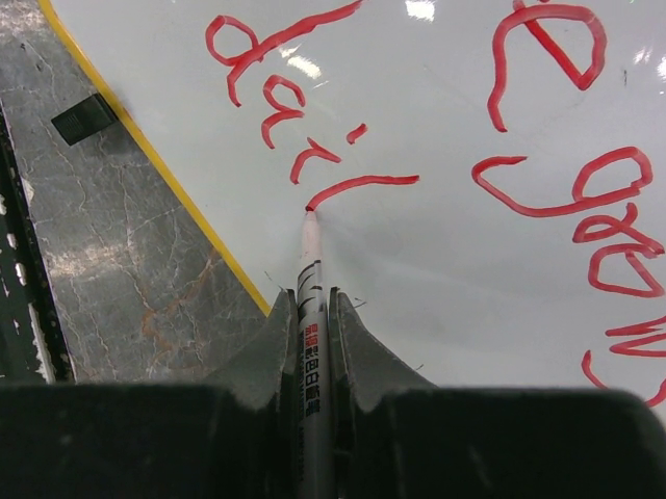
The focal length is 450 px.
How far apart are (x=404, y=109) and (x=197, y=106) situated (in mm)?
85

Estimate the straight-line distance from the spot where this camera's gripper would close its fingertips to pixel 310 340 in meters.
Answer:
0.05

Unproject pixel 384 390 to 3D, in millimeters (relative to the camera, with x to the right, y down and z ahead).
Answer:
(8, 22, 71)

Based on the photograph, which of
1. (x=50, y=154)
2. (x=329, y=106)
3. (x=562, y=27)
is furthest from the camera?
(x=50, y=154)

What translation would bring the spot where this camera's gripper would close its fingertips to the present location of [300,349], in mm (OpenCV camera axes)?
(-2, 3, -56)

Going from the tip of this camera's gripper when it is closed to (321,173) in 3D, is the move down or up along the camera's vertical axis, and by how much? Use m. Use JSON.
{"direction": "up", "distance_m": 0.048}

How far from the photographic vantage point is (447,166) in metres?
0.16

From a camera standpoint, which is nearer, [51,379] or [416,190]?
[416,190]

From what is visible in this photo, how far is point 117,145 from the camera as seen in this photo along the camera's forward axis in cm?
21.8

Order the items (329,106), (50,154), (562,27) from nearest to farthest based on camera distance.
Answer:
1. (562,27)
2. (329,106)
3. (50,154)

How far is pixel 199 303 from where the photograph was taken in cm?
24.6

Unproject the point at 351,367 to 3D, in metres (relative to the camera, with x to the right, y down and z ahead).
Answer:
(0.003, 0.022, 0.084)

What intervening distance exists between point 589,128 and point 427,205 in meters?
0.06

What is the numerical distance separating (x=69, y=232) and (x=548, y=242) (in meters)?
0.21

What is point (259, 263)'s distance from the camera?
0.707ft

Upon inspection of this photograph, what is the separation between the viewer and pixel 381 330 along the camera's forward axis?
0.693 feet

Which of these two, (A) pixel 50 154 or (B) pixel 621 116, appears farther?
(A) pixel 50 154

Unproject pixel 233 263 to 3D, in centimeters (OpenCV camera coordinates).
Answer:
(-4.9, 0.7, 22.2)

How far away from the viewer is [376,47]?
0.15 m

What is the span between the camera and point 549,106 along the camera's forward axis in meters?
0.14

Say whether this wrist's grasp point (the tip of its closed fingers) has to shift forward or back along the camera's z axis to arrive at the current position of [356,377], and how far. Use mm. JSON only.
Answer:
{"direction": "back", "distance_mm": 72}

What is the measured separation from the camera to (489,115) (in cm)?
14.9

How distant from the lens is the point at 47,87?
203 mm

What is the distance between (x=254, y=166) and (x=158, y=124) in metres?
0.05

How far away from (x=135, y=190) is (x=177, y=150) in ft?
0.14

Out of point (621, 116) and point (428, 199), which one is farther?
point (428, 199)
